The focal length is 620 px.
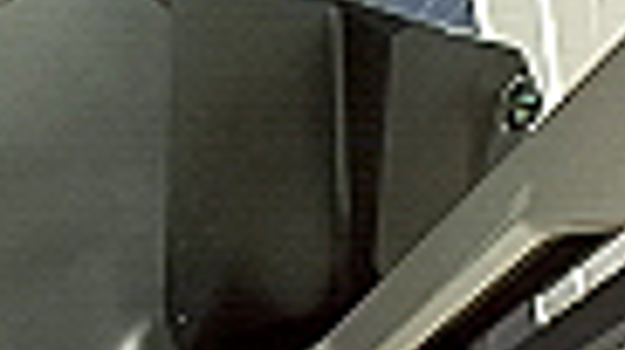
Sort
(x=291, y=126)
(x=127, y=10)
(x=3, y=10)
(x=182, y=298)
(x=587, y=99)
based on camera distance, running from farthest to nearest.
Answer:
(x=291, y=126) > (x=182, y=298) > (x=127, y=10) > (x=3, y=10) > (x=587, y=99)

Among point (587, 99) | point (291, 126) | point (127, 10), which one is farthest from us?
point (291, 126)

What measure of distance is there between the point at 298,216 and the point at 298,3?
0.522 ft

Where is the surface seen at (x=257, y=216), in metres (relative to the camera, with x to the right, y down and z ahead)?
(-0.039, 0.029, 0.434)

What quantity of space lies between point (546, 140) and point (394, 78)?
0.253 meters

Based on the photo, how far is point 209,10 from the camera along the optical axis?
1.325 ft

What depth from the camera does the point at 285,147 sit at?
1.481 feet

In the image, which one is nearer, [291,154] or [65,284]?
[65,284]

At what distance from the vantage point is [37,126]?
287mm

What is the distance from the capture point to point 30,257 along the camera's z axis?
0.291 m

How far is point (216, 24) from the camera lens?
16.03 inches

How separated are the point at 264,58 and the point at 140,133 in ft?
0.453

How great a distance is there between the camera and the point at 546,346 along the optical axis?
243 millimetres

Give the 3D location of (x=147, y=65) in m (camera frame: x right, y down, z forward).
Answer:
(-0.089, -0.059, 0.325)

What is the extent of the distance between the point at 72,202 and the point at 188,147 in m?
0.101

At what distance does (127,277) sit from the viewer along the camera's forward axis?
13.05 inches

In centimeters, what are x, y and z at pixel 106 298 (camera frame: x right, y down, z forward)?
(-11.2, 6.7, 32.3)

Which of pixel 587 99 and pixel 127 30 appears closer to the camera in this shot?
pixel 587 99

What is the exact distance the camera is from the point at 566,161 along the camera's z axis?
0.731 ft

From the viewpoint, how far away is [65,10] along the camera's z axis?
290 mm

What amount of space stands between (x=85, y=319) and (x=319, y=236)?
0.686 feet

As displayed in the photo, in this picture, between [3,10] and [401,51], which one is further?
[401,51]

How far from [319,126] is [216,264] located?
0.138m
